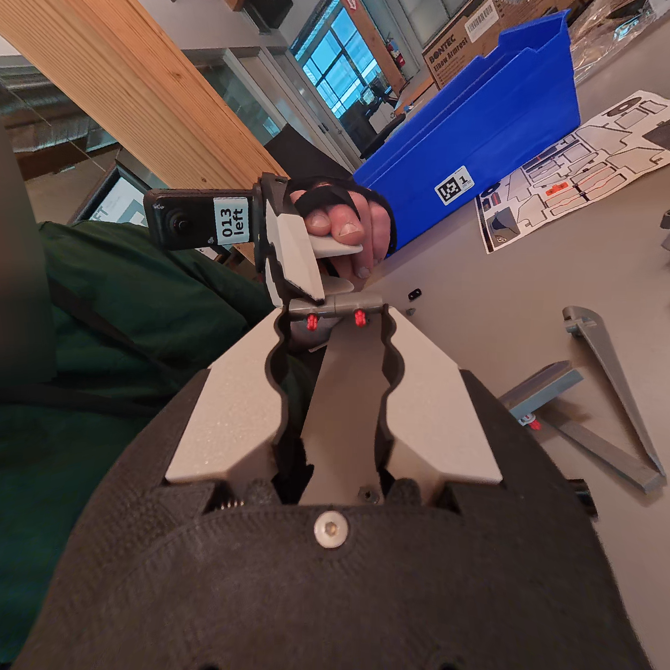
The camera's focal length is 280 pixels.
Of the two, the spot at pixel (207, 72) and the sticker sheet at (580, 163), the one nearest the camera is the sticker sheet at (580, 163).
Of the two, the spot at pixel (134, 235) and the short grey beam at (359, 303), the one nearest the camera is the short grey beam at (359, 303).
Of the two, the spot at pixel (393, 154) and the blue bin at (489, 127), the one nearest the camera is the blue bin at (489, 127).
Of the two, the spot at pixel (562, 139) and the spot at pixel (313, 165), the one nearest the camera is the spot at pixel (562, 139).
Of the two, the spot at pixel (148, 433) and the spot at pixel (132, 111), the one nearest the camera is the spot at pixel (148, 433).
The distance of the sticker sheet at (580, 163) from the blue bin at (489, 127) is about 0.10 m.
